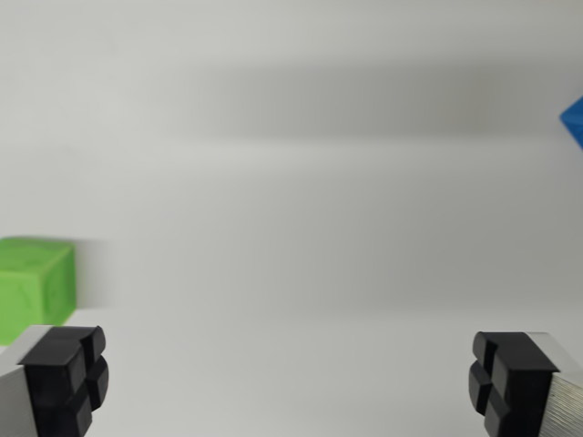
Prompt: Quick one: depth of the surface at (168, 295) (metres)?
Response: The camera is 0.355m from the surface at (168, 295).

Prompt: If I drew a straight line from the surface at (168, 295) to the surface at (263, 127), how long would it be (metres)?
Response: 0.147m

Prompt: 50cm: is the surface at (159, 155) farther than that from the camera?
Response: no

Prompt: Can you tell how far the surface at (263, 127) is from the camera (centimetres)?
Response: 31.9cm or so.

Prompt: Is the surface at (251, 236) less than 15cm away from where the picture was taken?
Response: no

